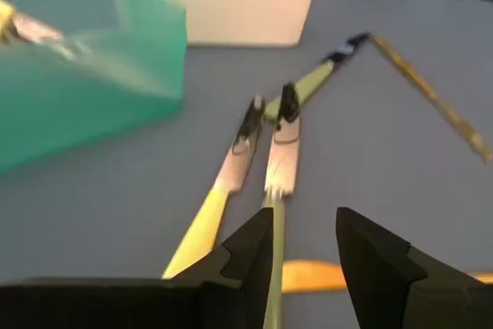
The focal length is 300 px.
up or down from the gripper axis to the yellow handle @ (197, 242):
down
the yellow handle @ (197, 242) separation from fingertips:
0.06 m
